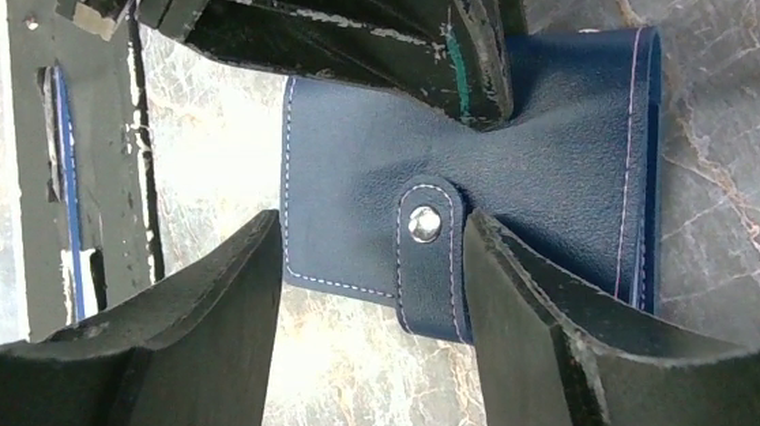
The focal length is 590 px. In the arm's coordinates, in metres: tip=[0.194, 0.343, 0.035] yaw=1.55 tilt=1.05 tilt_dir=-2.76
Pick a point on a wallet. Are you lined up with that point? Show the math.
Wallet: pixel (391, 172)
Going straight down, the gripper lands at: (398, 217)
Error right in the image ≈ -0.004 m
Error up in the image ≈ 0.012 m
Image right, in the arm's axes = (cos(yaw), sin(yaw)) = (cos(1.55), sin(1.55)) = (0.021, 1.000)
Image up, in the arm's axes = (-sin(yaw), cos(yaw)) = (-1.000, 0.021)
Move = error right × image right + error up × image up = -0.004 × (0.021, 1.000) + 0.012 × (-1.000, 0.021) = (-0.012, -0.004) m
Goal = tip + move = (0.194, 0.343) + (-0.012, -0.004) = (0.182, 0.339) m
Length of the move = √((-0.012)² + (-0.004)²) = 0.013 m
Lined up (within 0.02 m)? 0.013 < 0.02, so yes
